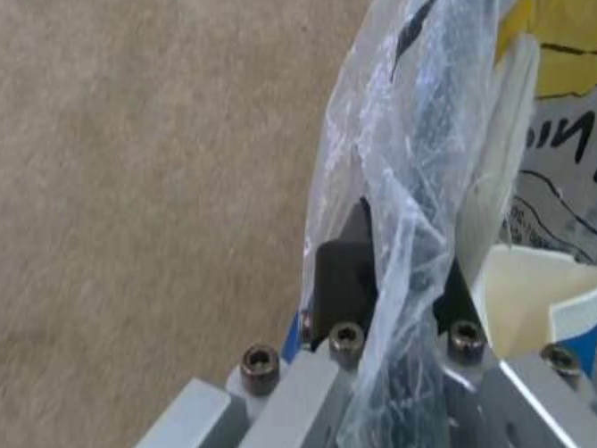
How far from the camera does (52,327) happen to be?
0.397 metres

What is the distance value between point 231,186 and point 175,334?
126 mm

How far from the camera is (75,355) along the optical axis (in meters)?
0.389

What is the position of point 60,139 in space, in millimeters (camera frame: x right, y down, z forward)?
(-242, -64, 470)

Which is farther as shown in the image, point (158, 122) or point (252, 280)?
point (158, 122)

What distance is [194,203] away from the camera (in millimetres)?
450

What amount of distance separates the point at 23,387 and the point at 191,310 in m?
0.140

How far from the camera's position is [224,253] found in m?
0.431

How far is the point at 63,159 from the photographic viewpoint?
461mm

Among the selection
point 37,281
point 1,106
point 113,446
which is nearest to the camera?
point 113,446

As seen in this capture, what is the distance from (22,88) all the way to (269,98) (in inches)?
10.22

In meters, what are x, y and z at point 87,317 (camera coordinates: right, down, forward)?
(-0.186, 0.062, 0.402)

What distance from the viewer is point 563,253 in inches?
7.96

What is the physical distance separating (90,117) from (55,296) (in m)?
0.153

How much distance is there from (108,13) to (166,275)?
271 mm

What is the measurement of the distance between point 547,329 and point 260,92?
383 mm

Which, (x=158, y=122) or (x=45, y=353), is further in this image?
(x=158, y=122)

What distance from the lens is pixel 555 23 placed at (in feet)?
0.523

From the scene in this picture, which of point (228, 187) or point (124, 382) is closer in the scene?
point (124, 382)

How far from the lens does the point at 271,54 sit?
53.0 centimetres

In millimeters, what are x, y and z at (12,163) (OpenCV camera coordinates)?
(-281, -44, 456)

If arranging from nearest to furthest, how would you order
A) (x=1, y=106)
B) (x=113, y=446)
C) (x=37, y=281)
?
(x=113, y=446) → (x=37, y=281) → (x=1, y=106)

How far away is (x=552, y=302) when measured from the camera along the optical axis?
0.195m
